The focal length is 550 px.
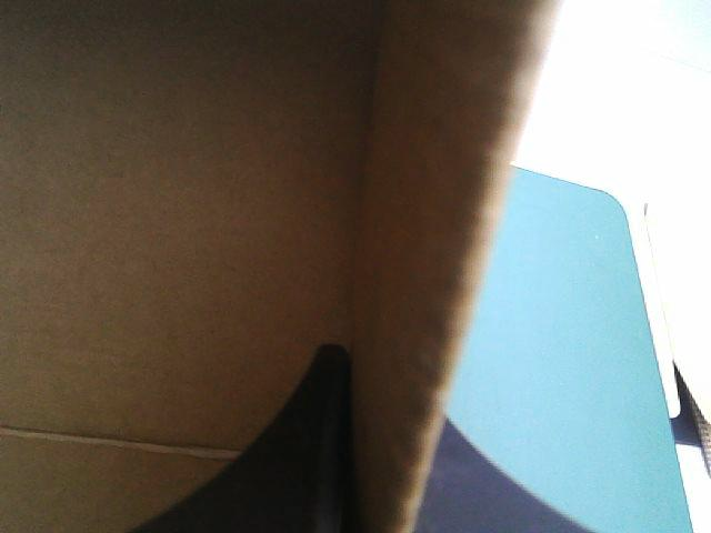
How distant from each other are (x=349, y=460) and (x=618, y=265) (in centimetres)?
60.4

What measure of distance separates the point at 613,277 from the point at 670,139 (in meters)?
0.29

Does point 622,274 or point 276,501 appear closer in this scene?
point 276,501

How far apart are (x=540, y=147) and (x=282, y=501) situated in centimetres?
67.8

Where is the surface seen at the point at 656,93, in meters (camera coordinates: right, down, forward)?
(0.446, -0.218, 0.818)

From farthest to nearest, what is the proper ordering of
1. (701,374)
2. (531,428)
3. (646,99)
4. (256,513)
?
(646,99), (701,374), (531,428), (256,513)

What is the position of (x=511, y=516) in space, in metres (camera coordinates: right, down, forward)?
(0.018, 0.031, 0.062)

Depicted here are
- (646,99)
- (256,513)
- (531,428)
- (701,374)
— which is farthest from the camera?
(646,99)

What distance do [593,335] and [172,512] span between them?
57.5 cm

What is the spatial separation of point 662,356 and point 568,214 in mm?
180

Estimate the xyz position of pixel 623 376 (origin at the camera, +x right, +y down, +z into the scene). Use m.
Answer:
(0.270, 0.136, 0.554)

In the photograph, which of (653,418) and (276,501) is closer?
(276,501)

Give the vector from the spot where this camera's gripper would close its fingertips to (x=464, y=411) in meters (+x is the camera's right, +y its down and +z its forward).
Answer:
(0.095, 0.117, 0.359)

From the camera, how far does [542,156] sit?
67.6 centimetres

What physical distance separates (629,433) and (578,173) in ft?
1.01

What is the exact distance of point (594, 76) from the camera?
789 mm

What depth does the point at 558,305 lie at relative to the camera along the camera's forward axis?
571mm

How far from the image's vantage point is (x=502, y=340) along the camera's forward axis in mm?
529

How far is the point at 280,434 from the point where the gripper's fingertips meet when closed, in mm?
42

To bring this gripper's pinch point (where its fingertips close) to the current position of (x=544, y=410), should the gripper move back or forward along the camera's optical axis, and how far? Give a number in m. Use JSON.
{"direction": "forward", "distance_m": 0.385}

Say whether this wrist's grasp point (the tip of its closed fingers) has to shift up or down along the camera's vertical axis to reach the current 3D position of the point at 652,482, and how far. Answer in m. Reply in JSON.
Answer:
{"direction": "down", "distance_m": 0.190}

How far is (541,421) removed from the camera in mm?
501

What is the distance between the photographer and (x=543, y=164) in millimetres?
669

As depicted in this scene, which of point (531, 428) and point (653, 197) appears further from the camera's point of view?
point (653, 197)

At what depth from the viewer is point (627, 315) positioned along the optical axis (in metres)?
0.59

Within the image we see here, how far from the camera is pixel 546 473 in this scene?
18.84 inches

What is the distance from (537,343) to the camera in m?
0.54
